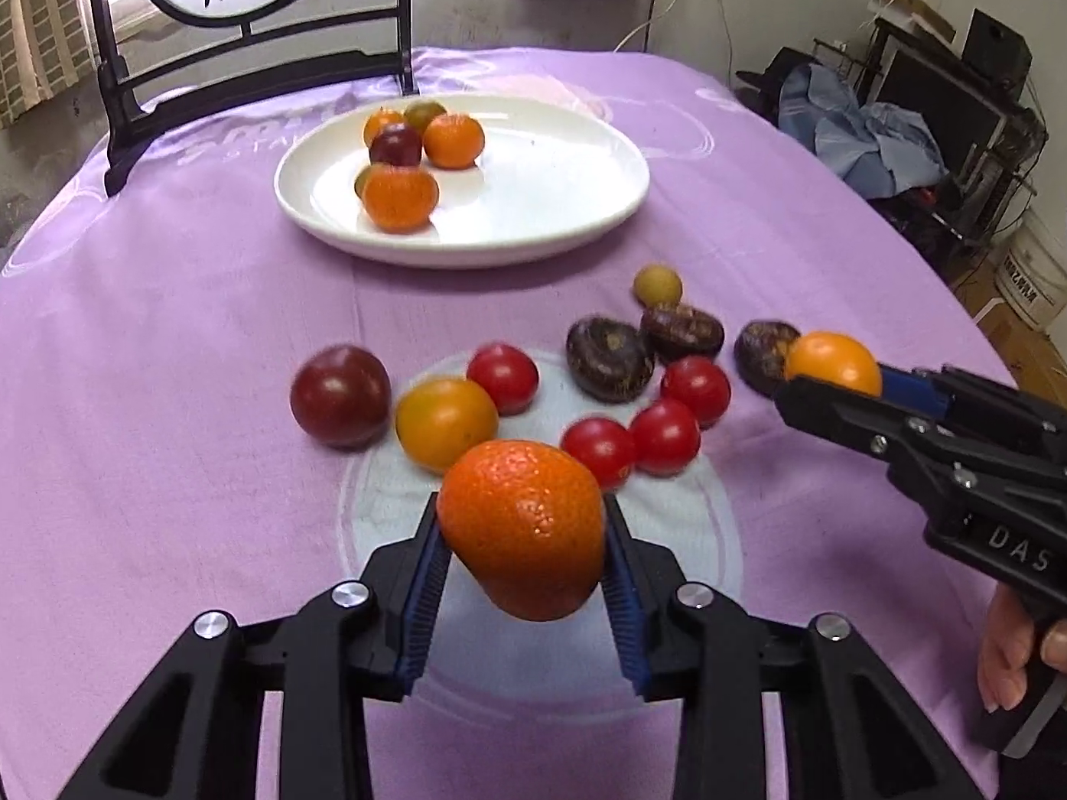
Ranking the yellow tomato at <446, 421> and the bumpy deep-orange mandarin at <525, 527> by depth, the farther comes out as the yellow tomato.
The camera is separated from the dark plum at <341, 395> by 7 inches.
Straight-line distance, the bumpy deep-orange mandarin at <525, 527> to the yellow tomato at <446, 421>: 3 inches.
